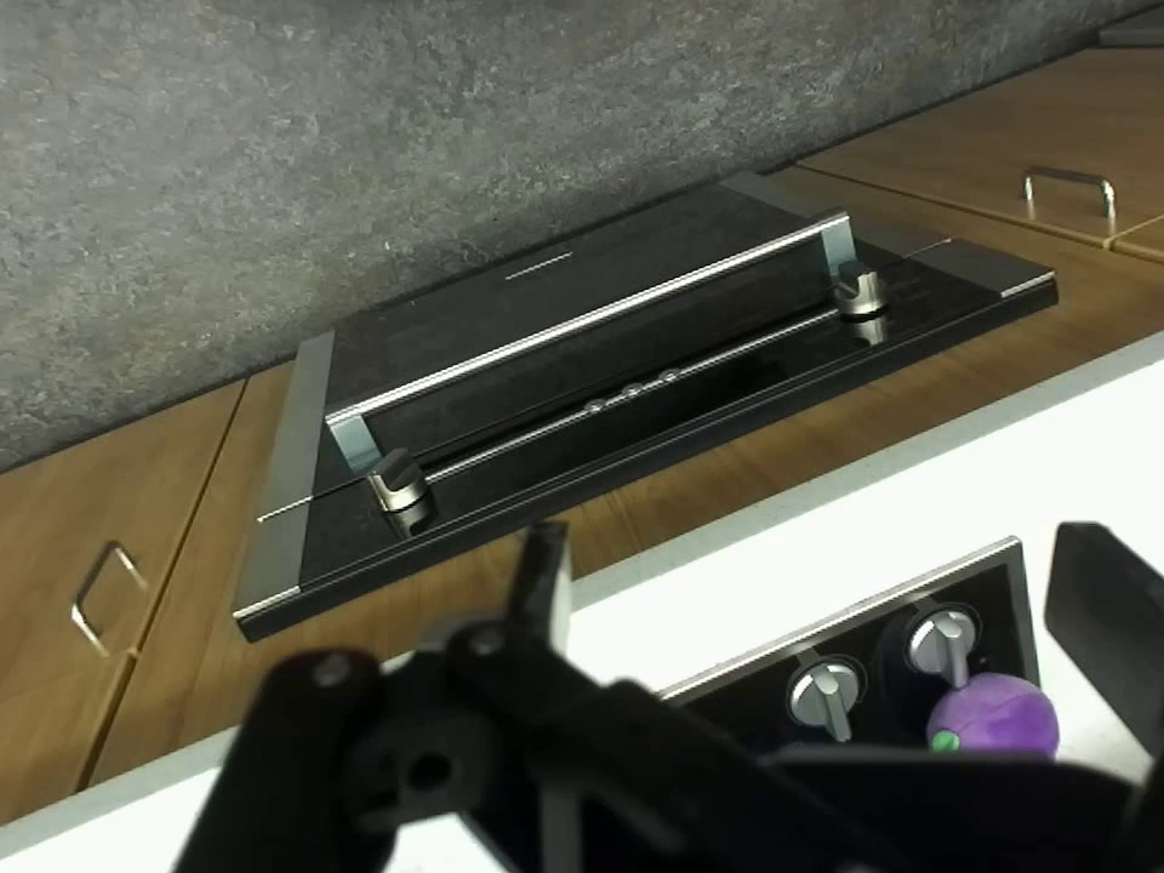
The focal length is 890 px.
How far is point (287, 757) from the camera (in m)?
0.093
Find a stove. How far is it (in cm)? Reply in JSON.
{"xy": [525, 386], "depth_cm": 74.2}
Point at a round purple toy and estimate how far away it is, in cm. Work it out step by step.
Position in the image: (994, 713)
Edges: (933, 709), (1055, 716)
Size in pixels = √((1055 − 933)² + (716 − 709)²) = 122 px
Physical size ≈ 6.6 cm
Depth = focal length × physical size / size in pixels = 890 × 6.6 / 122 = 48.1 cm
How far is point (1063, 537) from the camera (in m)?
0.153
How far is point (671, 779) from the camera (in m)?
0.084
